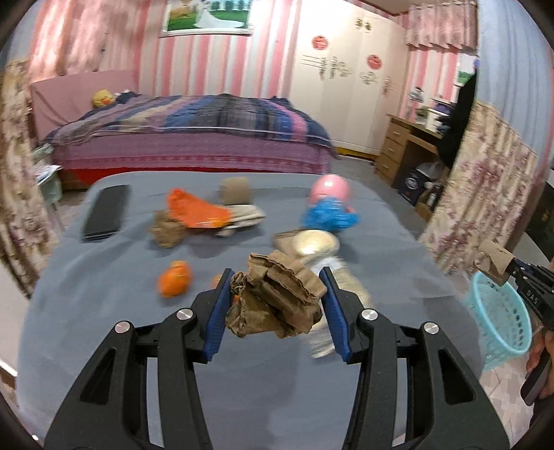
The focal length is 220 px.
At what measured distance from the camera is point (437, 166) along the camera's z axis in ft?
5.191

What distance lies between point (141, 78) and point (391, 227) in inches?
139.06

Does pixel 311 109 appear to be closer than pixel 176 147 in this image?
No

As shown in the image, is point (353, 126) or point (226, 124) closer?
point (226, 124)

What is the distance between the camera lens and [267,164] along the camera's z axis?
1.248 meters

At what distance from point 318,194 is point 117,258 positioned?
359 millimetres

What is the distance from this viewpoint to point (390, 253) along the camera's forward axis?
0.357m

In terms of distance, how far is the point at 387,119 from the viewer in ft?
8.061

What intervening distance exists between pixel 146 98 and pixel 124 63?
83.6cm

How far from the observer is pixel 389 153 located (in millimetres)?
2060

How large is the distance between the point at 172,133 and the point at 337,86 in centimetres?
209.0

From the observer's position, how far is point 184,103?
5.128ft

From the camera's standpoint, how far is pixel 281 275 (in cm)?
10.3

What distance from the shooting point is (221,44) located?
2124 mm

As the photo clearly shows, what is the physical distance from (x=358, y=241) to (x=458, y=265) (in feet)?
3.730

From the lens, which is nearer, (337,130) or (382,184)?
(382,184)

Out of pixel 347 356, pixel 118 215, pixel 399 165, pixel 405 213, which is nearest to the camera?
pixel 347 356

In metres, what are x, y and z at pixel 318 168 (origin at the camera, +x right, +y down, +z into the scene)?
(0.250, -0.341, 1.269)

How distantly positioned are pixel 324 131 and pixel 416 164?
1308mm

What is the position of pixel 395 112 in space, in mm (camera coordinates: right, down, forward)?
(1666, -1562, 2405)

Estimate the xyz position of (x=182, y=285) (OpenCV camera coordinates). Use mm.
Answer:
(-113, 73, 235)

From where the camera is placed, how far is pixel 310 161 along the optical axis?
126.6 centimetres

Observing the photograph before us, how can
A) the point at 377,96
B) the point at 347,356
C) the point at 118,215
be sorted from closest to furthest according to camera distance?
the point at 347,356, the point at 118,215, the point at 377,96
